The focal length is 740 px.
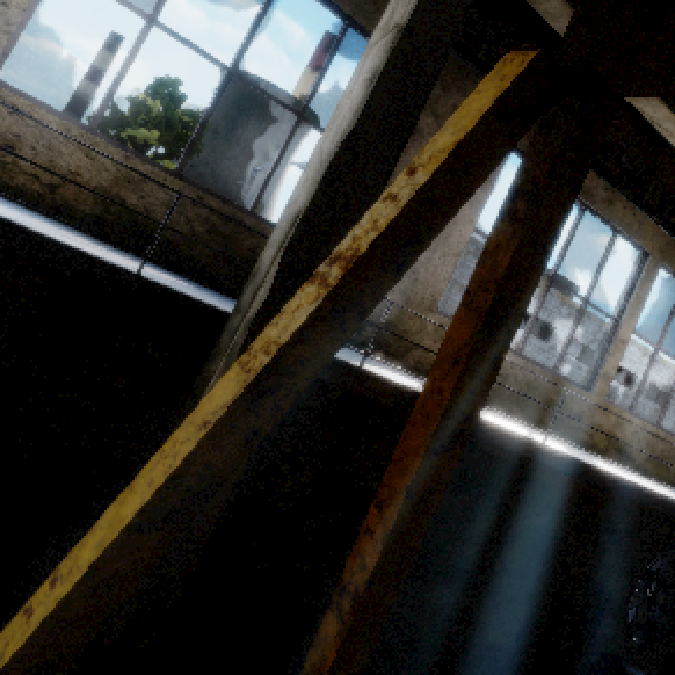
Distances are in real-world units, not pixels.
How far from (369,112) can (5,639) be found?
4059 millimetres

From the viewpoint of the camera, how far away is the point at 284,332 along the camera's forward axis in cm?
448

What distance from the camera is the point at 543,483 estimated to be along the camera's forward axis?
12016 millimetres

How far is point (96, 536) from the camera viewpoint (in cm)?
472

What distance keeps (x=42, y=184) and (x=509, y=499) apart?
7.96 m

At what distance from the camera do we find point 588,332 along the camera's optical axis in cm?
4399

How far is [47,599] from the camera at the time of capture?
472 cm

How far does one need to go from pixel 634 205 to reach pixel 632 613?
29.5ft

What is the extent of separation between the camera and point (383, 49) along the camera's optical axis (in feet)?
18.6

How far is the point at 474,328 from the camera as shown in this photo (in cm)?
496

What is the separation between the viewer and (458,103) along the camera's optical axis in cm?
948

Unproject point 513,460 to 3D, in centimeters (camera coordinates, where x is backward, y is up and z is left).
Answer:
(-1156, -191, -280)

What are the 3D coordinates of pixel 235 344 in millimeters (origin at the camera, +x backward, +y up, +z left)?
(-5744, -30, 710)

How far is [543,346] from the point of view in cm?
4250

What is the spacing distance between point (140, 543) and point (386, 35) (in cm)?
399

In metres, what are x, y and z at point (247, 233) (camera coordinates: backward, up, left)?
(-8.67, 1.21, 0.97)
